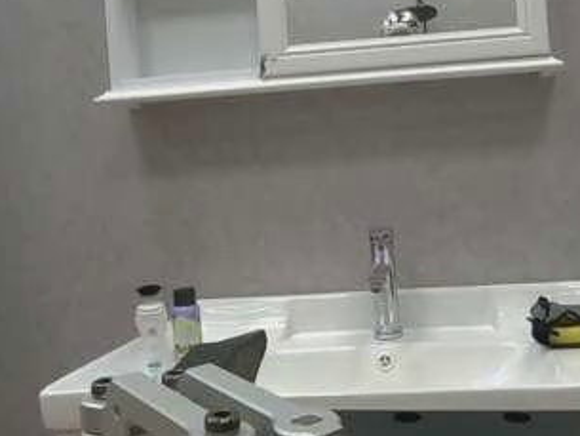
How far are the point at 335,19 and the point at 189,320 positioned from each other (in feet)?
1.799

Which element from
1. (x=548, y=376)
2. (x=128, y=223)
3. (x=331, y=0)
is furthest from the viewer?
(x=128, y=223)

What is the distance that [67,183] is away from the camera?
1494 mm

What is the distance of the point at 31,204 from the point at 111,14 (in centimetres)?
41.4

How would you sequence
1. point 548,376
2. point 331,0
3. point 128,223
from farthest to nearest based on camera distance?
point 128,223, point 331,0, point 548,376

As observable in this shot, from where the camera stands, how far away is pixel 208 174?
141.9 cm

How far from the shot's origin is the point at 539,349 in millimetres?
1123

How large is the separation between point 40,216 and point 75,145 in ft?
0.500

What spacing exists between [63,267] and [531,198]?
891mm

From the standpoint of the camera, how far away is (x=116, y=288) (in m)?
1.485

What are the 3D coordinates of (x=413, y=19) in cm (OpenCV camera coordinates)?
(20.8, -33.4, 122.6)

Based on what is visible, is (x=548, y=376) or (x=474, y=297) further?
(x=474, y=297)

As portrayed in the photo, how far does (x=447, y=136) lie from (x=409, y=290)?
28.5cm

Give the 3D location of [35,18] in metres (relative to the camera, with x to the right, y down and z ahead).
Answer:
(-0.478, -0.383, 1.484)

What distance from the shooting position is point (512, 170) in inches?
50.34

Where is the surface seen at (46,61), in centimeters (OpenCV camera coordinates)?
(-45.6, -29.9, 148.6)

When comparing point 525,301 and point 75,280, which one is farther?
point 75,280

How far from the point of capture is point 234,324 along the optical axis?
1332 mm

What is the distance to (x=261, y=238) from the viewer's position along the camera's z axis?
140.4 centimetres

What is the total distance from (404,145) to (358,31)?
22.0 centimetres

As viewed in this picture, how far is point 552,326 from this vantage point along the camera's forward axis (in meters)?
1.103

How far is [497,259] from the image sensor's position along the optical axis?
1.299 metres
